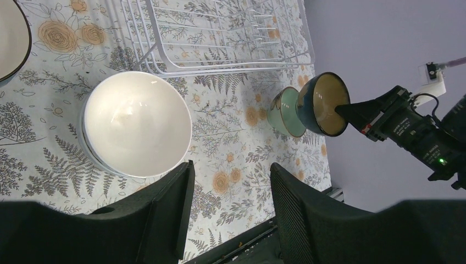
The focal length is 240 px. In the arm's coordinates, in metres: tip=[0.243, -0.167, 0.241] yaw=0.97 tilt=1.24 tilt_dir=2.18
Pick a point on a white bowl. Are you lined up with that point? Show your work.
White bowl: at (136, 118)
Going straight down, the gripper lands at: (131, 172)
Error right in the image ≈ 0.018 m
Error up in the image ≈ 0.073 m
Image right, in the arm's axes = (cos(yaw), sin(yaw)) = (cos(0.97), sin(0.97)) = (0.565, 0.825)
Image up, in the arm's axes = (-sin(yaw), cos(yaw)) = (-0.825, 0.565)
Move = error right · image right + error up · image up = 0.018 · (0.565, 0.825) + 0.073 · (-0.825, 0.565) = (-0.050, 0.056) m
Target = tip + move = (0.243, -0.167) + (-0.050, 0.056) = (0.193, -0.111) m
Length of the move = √((-0.050)² + 0.056²) = 0.075 m
Lined up (within 0.02 m)? 0.075 ≥ 0.02, so no
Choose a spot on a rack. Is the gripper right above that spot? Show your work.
Rack: at (198, 37)
Going straight down, the gripper lands at: (131, 172)
Error right in the image ≈ 0.134 m
Error up in the image ≈ 0.265 m
Image right, in the arm's axes = (cos(yaw), sin(yaw)) = (cos(0.97), sin(0.97)) = (0.565, 0.825)
Image up, in the arm's axes = (-sin(yaw), cos(yaw)) = (-0.825, 0.565)
Move = error right · image right + error up · image up = 0.134 · (0.565, 0.825) + 0.265 · (-0.825, 0.565) = (-0.143, 0.260) m
Target = tip + move = (0.243, -0.167) + (-0.143, 0.260) = (0.100, 0.093) m
Length of the move = √((-0.143)² + 0.260²) = 0.297 m
Lined up (within 0.02 m)? 0.297 ≥ 0.02, so no
